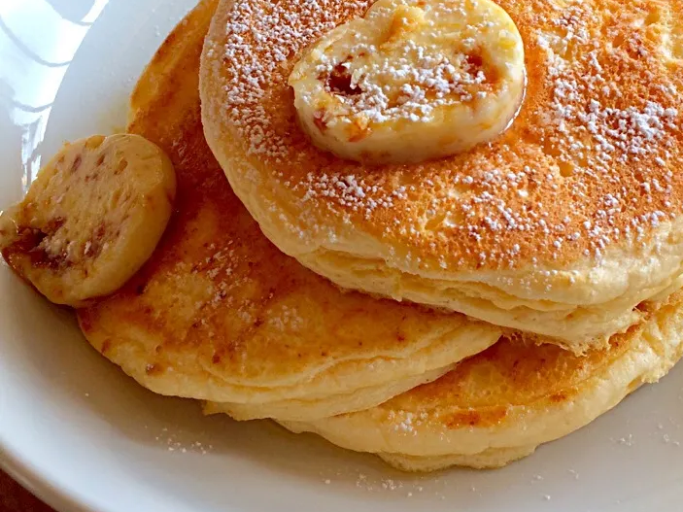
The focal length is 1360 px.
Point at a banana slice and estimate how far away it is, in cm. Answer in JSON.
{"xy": [413, 77], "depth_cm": 30.2}
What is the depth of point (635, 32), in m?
0.33
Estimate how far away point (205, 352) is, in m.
0.30
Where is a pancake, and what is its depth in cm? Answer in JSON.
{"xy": [565, 147], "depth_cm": 30.2}
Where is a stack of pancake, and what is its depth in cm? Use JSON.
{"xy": [457, 234], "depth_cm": 28.7}
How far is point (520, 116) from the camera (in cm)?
30.8
